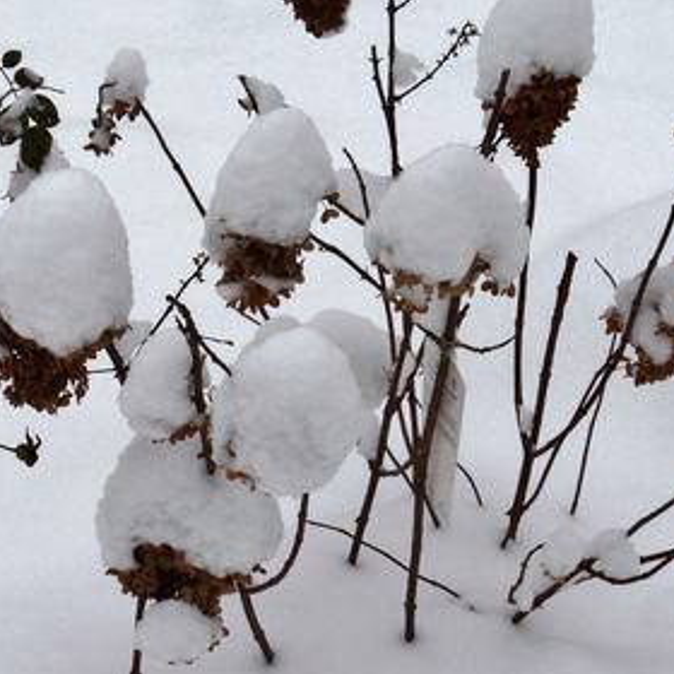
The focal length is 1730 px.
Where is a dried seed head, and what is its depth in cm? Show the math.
Location: (174, 578)
Opposite edges: (109, 569), (232, 590)
Apparent span = sqrt((232 - 109)^2 + (590 - 569)^2) = 125 px
Physical span: about 9.4 cm
Depth = focal length * physical span / apparent span = 1730 * 9.4 / 125 = 130.1 cm
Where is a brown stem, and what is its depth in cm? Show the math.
Location: (424, 463)
Opposite edges: (405, 639), (453, 297)
Apparent span = sqrt((453 - 405)^2 + (639 - 297)^2) = 345 px
Physical span: about 29.4 cm
Depth = focal length * physical span / apparent span = 1730 * 29.4 / 345 = 147.4 cm
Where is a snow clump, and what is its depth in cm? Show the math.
Location: (51, 287)
Opposite edges: (30, 405), (75, 169)
Apparent span = sqrt((75 - 30)^2 + (405 - 169)^2) = 240 px
Physical span: about 16.2 cm
Depth = focal length * physical span / apparent span = 1730 * 16.2 / 240 = 116.8 cm
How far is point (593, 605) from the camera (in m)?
1.70
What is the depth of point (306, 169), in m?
1.21
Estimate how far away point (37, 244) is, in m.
1.16
